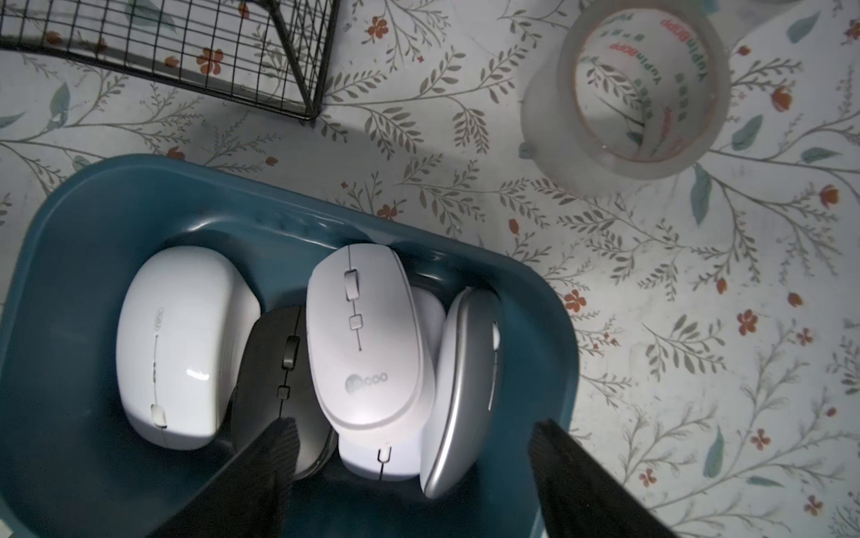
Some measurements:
Q: What move in the gripper's own frame would carry the fingertips to the dark teal storage box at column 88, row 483? No need to be exact.
A: left 16 centimetres, down 7 centimetres, forward 2 centimetres
Q: Is the target, the white mouse at column 189, row 314, left or right of where the fingers are?
A: left
Q: How far must you still advance to be level with the white mouse at column 189, row 314? No need to be exact.
A: approximately 7 centimetres
Q: Is the grey mouse at column 276, row 393 on the gripper's right or left side?
A: left
